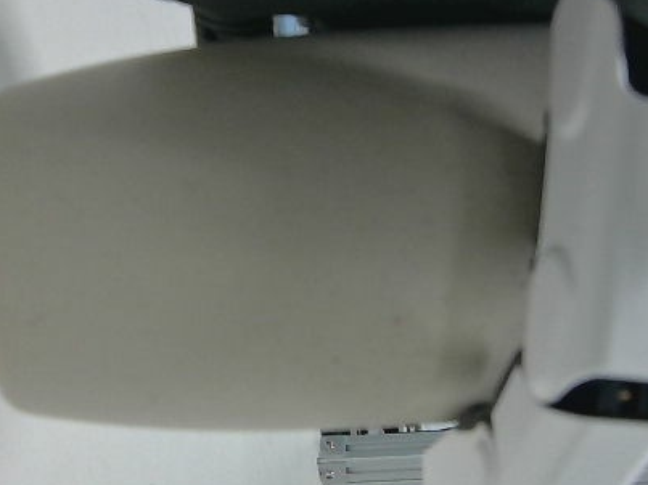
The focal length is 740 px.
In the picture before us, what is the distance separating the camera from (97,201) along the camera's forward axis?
0.334 feet

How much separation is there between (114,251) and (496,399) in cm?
5.6

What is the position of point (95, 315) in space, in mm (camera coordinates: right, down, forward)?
(-31, 10, 103)

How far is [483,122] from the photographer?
97 mm

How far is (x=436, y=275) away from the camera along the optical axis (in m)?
0.097

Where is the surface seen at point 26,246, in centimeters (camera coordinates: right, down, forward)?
(-4.1, 0.1, 10.4)

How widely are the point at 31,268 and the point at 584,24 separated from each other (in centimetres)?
7.8

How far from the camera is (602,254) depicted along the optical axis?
0.074m

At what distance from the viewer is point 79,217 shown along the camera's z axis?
10.2 centimetres

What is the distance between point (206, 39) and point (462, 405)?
0.068 m

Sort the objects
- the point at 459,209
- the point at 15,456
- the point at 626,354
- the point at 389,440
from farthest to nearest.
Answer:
the point at 389,440 → the point at 15,456 → the point at 459,209 → the point at 626,354

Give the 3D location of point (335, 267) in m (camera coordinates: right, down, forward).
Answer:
(0.002, 0.003, 0.097)

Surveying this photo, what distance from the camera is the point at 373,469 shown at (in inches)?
27.15

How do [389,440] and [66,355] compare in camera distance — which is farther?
[389,440]

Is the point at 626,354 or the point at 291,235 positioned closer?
the point at 626,354

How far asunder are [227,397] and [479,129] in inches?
2.03

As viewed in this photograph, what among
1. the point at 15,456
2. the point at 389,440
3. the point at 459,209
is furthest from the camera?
the point at 389,440

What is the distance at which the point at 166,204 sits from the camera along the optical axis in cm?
10.0

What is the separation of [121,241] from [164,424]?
30 mm

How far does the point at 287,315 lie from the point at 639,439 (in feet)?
0.149

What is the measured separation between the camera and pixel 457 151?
3.80 inches

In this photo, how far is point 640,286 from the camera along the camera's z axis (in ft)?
0.241

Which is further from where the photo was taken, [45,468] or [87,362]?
[45,468]
